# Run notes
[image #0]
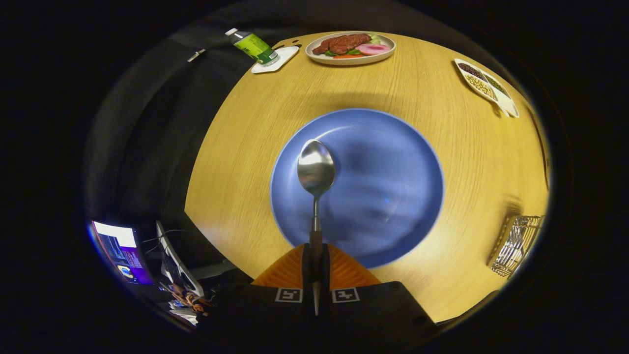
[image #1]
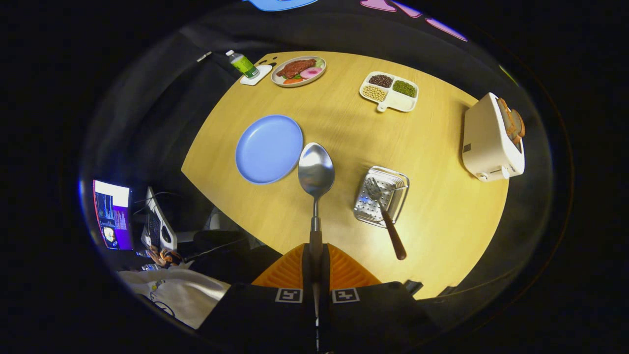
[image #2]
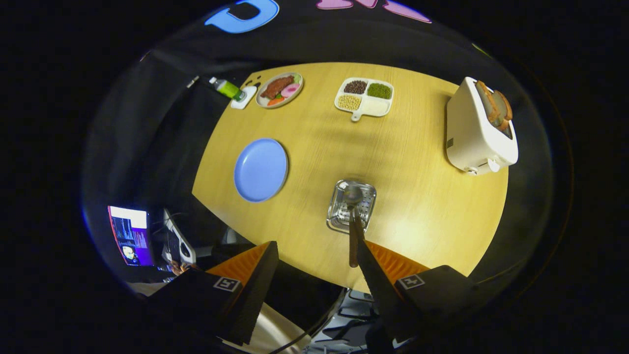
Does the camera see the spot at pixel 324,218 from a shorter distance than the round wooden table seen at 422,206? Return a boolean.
false
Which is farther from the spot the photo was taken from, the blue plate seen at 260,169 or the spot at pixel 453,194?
blue plate seen at 260,169
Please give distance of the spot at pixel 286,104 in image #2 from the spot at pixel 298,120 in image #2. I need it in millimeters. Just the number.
109
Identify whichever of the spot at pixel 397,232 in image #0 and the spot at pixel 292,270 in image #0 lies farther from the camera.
spot at pixel 397,232 in image #0
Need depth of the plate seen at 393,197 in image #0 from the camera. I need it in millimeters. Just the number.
167
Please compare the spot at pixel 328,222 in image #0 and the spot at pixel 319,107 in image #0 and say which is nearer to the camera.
spot at pixel 328,222 in image #0
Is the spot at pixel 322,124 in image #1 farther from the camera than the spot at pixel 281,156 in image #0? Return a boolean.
true
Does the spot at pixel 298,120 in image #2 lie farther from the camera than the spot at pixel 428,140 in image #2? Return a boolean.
true
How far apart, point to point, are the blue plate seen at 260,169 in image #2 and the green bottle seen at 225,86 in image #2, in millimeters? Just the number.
447
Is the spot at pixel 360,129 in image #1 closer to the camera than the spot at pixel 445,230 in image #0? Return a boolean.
false
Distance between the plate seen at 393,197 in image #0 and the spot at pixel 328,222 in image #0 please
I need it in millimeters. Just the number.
83
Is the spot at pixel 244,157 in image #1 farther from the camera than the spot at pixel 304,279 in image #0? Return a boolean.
true
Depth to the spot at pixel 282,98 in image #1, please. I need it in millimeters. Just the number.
430
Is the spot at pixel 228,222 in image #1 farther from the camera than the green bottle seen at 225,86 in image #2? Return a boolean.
true
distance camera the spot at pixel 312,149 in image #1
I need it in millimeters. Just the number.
167
